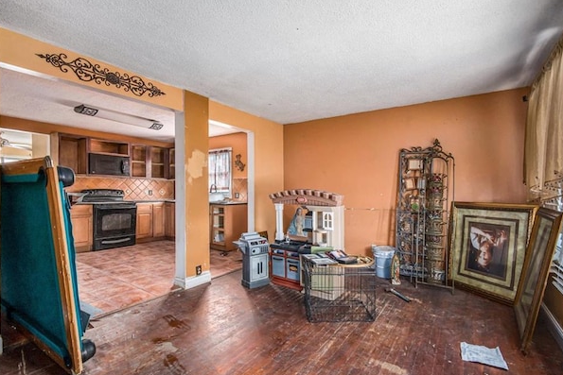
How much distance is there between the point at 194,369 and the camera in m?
1.94

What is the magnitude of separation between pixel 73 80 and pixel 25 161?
0.98 m

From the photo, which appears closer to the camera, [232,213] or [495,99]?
[495,99]

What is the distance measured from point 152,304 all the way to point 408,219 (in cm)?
344

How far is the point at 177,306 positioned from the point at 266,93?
271cm

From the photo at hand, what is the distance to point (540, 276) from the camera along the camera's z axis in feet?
6.83

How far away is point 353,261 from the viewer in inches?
108

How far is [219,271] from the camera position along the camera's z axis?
414 centimetres

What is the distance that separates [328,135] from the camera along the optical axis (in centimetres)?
475

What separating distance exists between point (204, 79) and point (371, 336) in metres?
3.08

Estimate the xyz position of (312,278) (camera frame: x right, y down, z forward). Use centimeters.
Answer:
(37, 106, 319)

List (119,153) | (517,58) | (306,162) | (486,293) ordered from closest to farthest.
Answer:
(517,58) → (486,293) → (306,162) → (119,153)

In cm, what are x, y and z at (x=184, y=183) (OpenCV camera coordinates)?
(-120, -5, 347)

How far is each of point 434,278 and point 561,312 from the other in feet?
4.69

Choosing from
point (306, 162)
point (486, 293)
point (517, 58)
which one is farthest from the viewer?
point (306, 162)

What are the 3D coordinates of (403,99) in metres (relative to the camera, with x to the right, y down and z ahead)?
(1.67, -1.20, 3.73)

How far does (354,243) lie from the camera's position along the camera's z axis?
14.6 ft

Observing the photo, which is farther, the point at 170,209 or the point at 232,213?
the point at 170,209

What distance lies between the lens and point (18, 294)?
2319 millimetres

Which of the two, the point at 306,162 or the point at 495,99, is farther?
the point at 306,162

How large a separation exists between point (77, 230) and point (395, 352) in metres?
5.78

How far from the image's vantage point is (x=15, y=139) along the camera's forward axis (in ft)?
21.4

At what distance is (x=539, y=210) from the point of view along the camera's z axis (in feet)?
8.50
